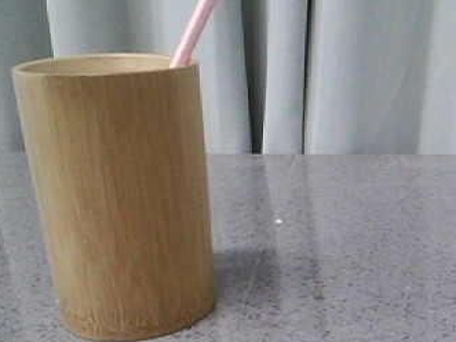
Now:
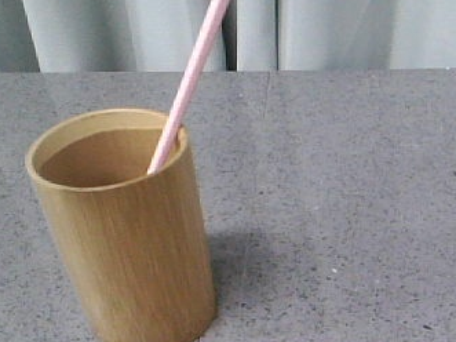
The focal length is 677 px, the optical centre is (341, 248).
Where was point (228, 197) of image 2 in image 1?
[240, 227]
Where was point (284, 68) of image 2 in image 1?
[309, 152]
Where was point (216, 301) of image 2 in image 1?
[216, 296]
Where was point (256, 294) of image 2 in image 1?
[264, 295]
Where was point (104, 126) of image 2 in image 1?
[107, 69]
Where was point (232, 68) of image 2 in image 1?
[257, 150]
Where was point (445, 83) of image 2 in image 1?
out of view
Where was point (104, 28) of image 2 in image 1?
hidden
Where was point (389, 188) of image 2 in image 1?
[420, 224]
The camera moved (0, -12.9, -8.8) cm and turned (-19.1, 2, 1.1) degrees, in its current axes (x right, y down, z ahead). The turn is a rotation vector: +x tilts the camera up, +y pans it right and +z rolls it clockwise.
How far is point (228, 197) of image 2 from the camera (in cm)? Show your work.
Same point in image 1: (240, 227)
Lens distortion: small
With the camera's turn undone = (240, 227) rotated by (19.1, -2, -1.1) degrees = (205, -9)
Disparity in y = -9 - 197 = -206 px
Pixels from centre = -9 - 248 = -257 px
Depth = (focal length × move down - pixels from centre × move ahead) / disparity = (677 × (-12.9) - (-257) × (-8.8)) / (-206) = (-8733.3 - 2261.6) / (-206) = -10994.9 / (-206) = 53.4 cm
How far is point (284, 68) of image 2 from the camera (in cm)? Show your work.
Same point in image 1: (309, 152)
Lens distortion: small
With the camera's turn undone = (309, 152) rotated by (19.1, -2, -1.1) degrees = (276, -99)
Disparity in y = -99 - 68 = -167 px
Pixels from centre = -99 - 248 = -347 px
Depth = (focal length × move down - pixels from centre × move ahead) / disparity = (677 × (-12.9) - (-347) × (-8.8)) / (-167) = (-8733.3 - 3053.6) / (-167) = -11786.9 / (-167) = 70.6 cm
